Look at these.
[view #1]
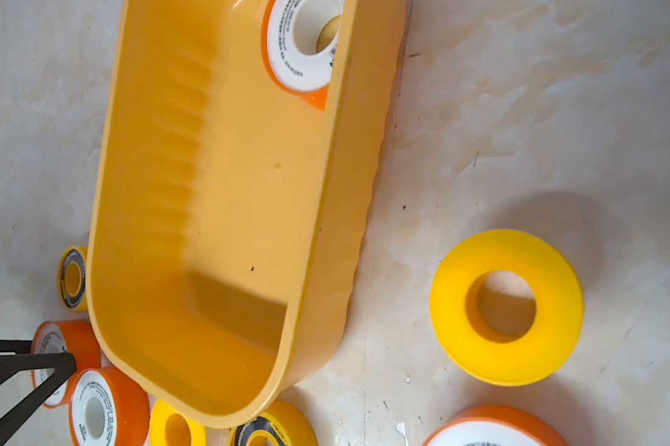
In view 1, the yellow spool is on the right.
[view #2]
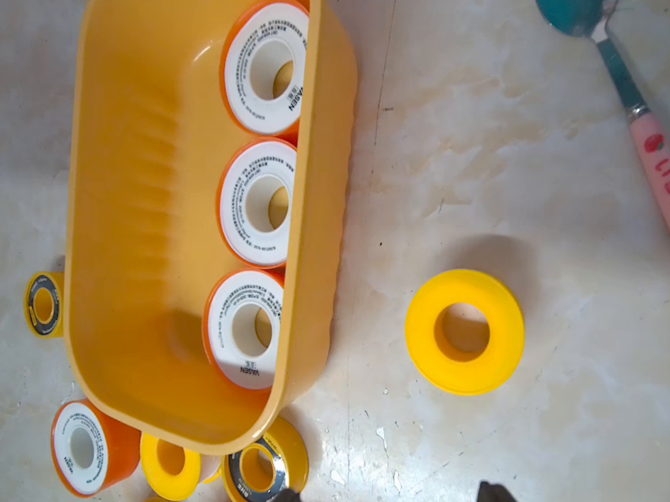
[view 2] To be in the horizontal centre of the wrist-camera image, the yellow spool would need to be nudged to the left.
